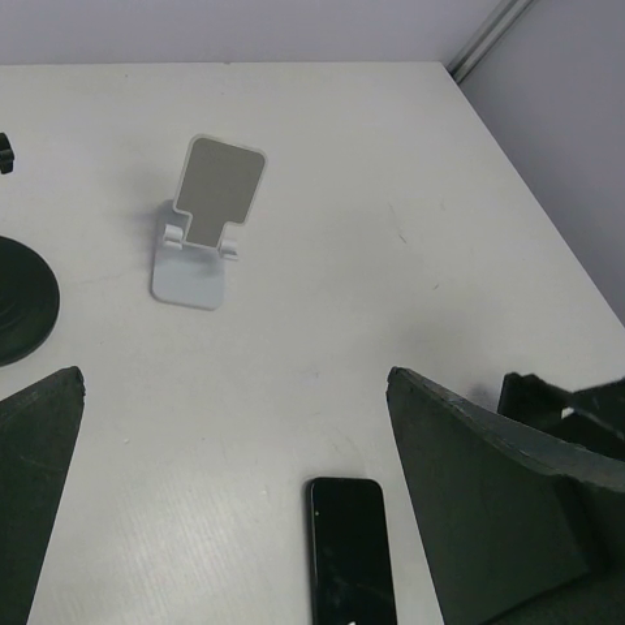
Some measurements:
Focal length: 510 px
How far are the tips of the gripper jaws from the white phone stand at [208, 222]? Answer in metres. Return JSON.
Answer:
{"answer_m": 0.300}
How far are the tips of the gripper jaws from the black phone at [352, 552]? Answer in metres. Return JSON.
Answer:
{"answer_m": 0.326}
